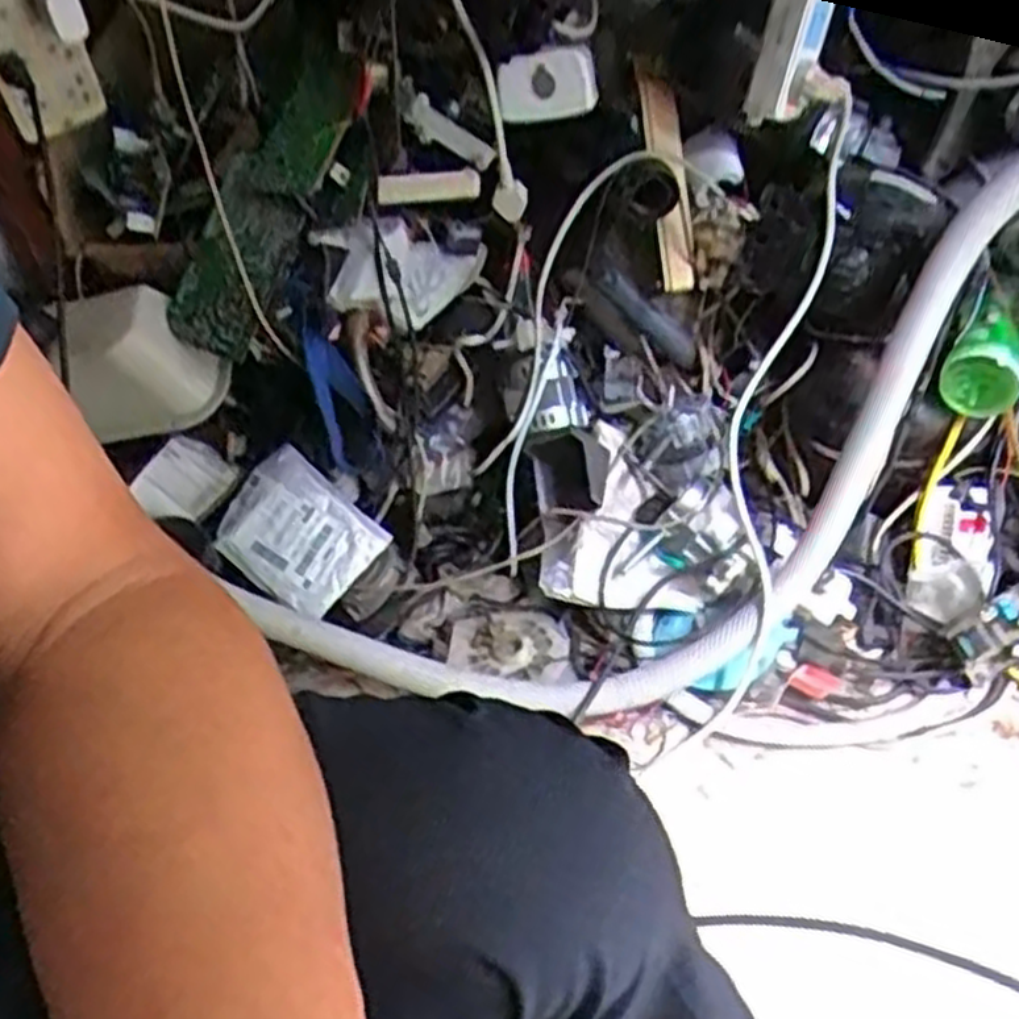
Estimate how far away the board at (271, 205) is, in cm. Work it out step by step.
Edges: (337, 51), (199, 348)
Physical span ≈ 29.7 cm
Apparent span = √((337 − 199)² + (348 − 51)²) = 327 px
Focal length ≈ 1010 px
Distance = focal length × physical span / apparent span = 1010 × 29.7 / 327 = 91.7 cm
